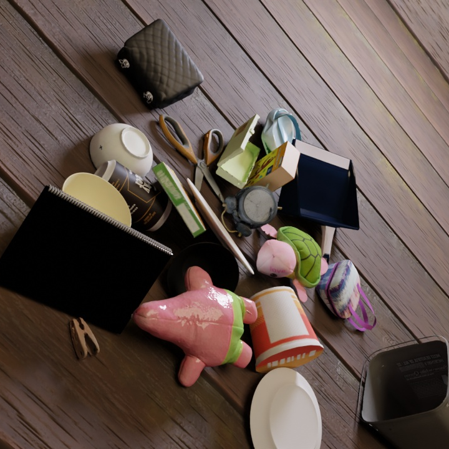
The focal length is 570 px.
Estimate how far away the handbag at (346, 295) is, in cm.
128.9
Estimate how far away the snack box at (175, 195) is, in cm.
99.7
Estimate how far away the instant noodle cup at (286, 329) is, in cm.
103.6
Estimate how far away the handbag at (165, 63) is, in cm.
115.5
